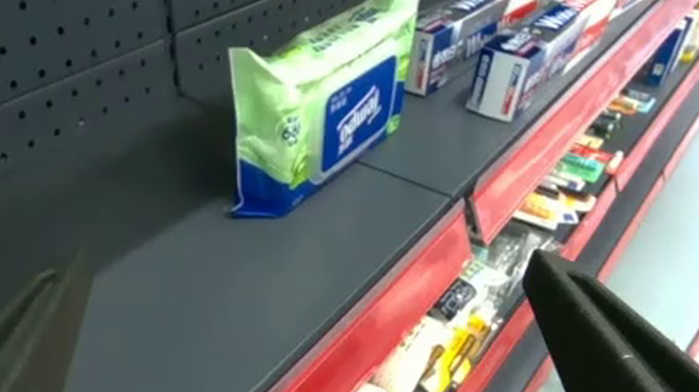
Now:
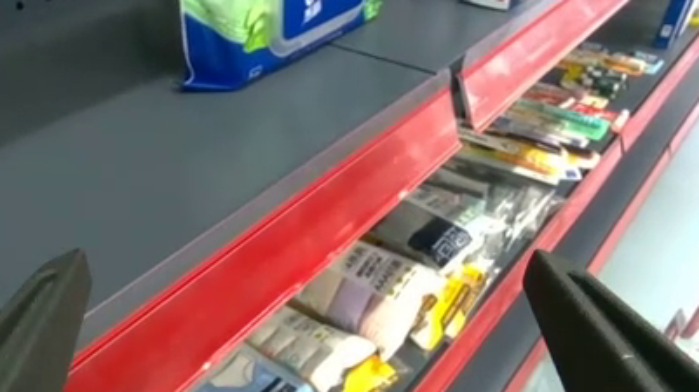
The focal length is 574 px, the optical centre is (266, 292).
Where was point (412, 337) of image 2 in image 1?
[422, 384]
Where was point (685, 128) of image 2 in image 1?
[679, 152]
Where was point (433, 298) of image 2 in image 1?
[441, 348]
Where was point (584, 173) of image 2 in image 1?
[581, 216]
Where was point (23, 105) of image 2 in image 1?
[100, 230]
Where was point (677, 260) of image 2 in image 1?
[671, 284]
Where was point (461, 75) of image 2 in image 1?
[472, 198]
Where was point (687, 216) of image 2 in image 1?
[681, 240]
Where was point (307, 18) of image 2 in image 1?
[341, 151]
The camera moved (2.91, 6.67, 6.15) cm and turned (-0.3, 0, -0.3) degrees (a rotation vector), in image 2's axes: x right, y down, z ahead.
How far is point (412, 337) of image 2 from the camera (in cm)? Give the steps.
Same point in image 1: (422, 384)
Lens distortion: small
Without the rotation = (422, 384) rotated by (0.3, 0, 0.3) degrees = (421, 382)
Parallax in y = 382 - 337 = 45 px
Pixels from centre = 382 - 292 = 90 px
Depth = (focal length * move down - pixels from centre * move ahead) / parallax = (574 * 6.67 - 90 * 6.15) / 45 = (3828.58 - 553.5) / 45 = 3275.08 / 45 = 72.8 cm
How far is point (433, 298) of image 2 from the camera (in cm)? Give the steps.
Same point in image 1: (441, 348)
Lens distortion: small
Without the rotation = (441, 348) rotated by (0.3, 0, 0.3) degrees = (441, 346)
Parallax in y = 346 - 298 = 48 px
Pixels from centre = 346 - 292 = 54 px
Depth = (focal length * move down - pixels from centre * move ahead) / parallax = (574 * 6.67 - 54 * 6.15) / 48 = (3828.58 - 332.1) / 48 = 3496.48 / 48 = 72.8 cm
